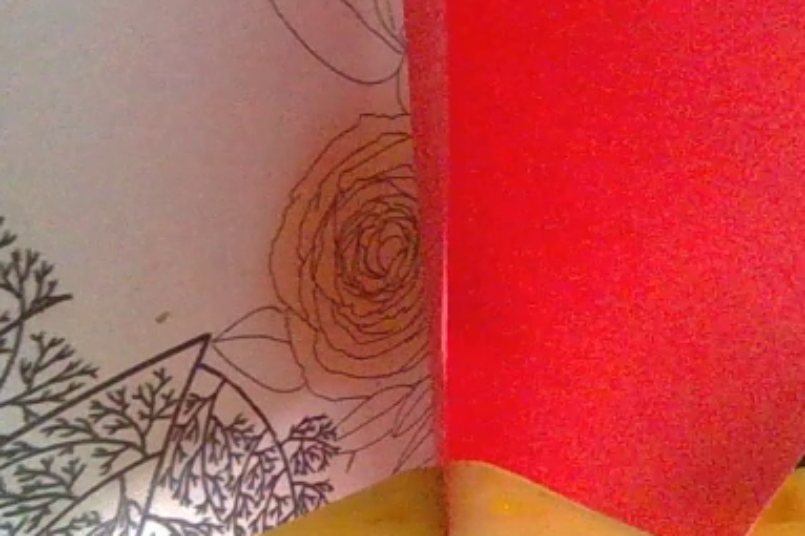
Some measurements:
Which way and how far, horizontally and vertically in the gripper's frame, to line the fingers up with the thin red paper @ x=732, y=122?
3.9 cm right; 3.3 cm up
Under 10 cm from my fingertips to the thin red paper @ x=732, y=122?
Yes
